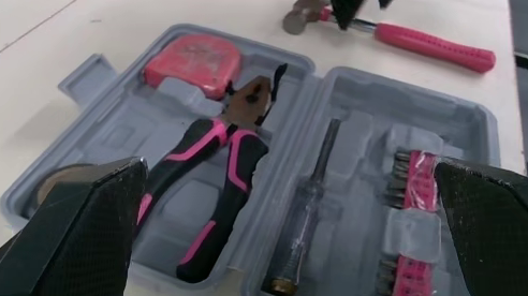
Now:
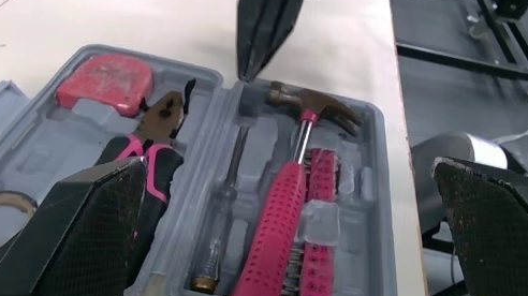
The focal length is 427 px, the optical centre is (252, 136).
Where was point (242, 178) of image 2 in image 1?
[330, 175]
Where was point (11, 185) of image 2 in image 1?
[94, 158]
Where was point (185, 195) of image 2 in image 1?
[268, 188]
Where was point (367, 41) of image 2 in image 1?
[479, 37]
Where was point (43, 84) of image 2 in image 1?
[132, 60]
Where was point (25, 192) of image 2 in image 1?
hidden
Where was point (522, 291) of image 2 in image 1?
on the gripper
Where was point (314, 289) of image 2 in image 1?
out of view
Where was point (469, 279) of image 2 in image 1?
on the gripper
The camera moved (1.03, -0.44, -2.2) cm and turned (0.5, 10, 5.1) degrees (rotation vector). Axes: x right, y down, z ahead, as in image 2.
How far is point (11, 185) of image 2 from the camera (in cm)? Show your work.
In image 1: (94, 158)
Lens distortion: small
With the camera's turn undone = (94, 158) rotated by (-0.5, -10, -5.1) degrees = (5, 182)
Parallax in x = 5 - 11 = -6 px, too small to triangulate
Depth: about 24.7 cm
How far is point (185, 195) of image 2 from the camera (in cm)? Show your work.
In image 1: (268, 188)
Lens distortion: small
With the camera's turn undone = (268, 188) rotated by (-0.5, -10, -5.1) degrees = (198, 194)
Parallax in x = 198 - 185 = 13 px
Pixels from centre = 198 - 252 = -54 px
Depth = (focal length * move right - pixels from centre * move ahead) / parallax = (427 * 1.03 - (-54) * (-2.2)) / 13 = (439.81 - 118.8) / 13 = 321.01 / 13 = 24.7 cm
